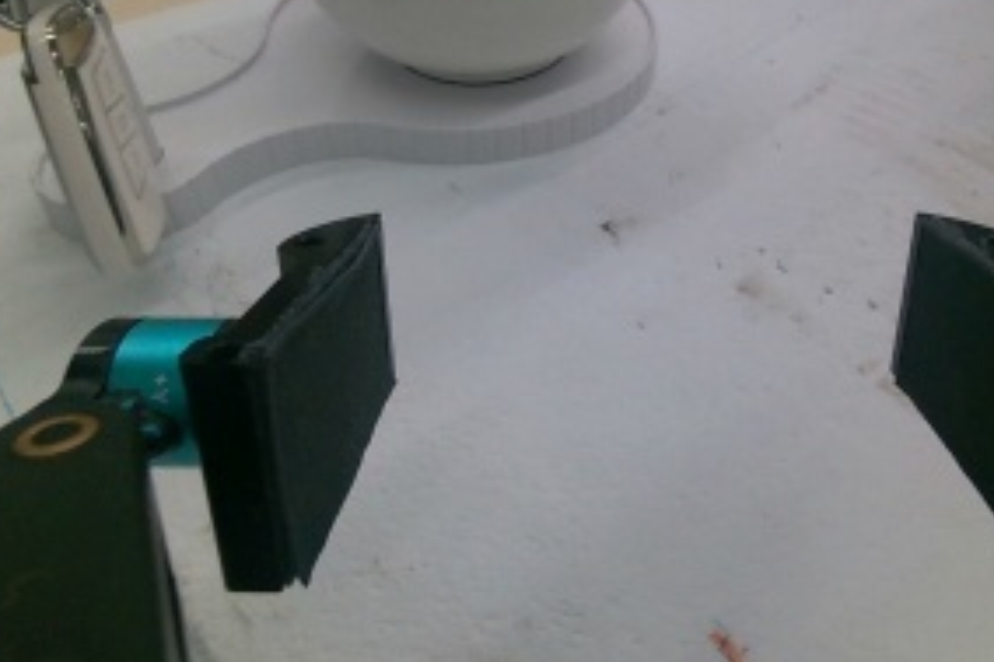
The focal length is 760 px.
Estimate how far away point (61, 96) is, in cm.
19.8
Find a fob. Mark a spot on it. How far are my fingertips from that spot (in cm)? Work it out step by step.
Where the fingertips would meet: at (642, 306), depth ≈ 11.4 cm
Fob: at (75, 71), depth ≈ 20.0 cm
Forward = object depth − fingertip depth = 20.0 − 11.4 = 8.6 cm
Right of the fingertips ≈ -14.3 cm
Down from the fingertips ≈ -5.6 cm
Distance = √(forward² + right² + down²) = √(8.6² + (-14.3)² + (-5.6)²) = 17.6 cm
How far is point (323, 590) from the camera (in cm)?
16.9
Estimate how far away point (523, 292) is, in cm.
23.6
